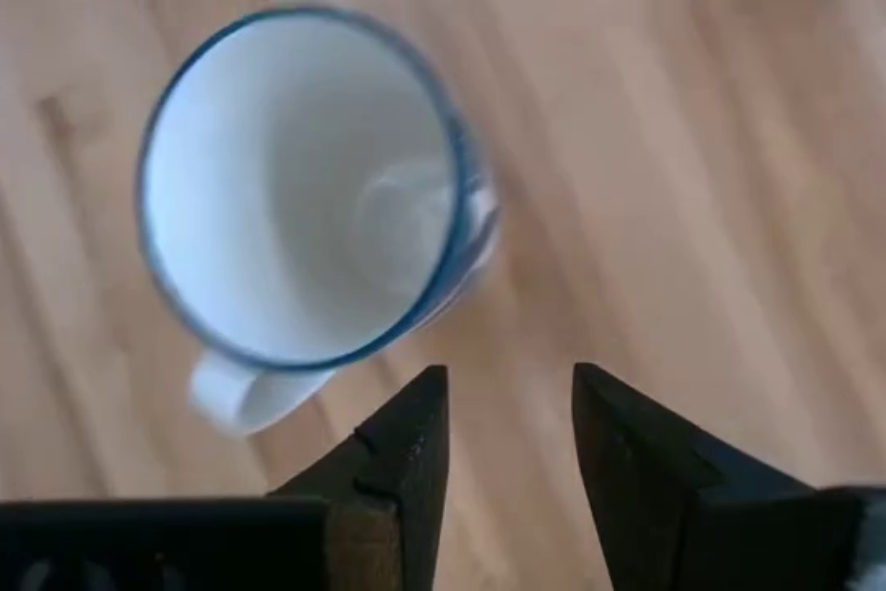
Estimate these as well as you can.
As a diptych made by cutting this image in two, which panel omits the white handle, right or left?
A) right B) left
-> A) right
If this photo were rotated 90 degrees counterclockwise, would the white handle end up nearer the top or bottom?
A) top B) bottom
-> B) bottom
As seen from the camera, a string stretched from the mug to the gripper would run in which direction, right or left?
A) right B) left
-> A) right
Discarding the one that sits higher in the picture, which of the mug or the white handle is kept?
A) the white handle B) the mug
-> A) the white handle
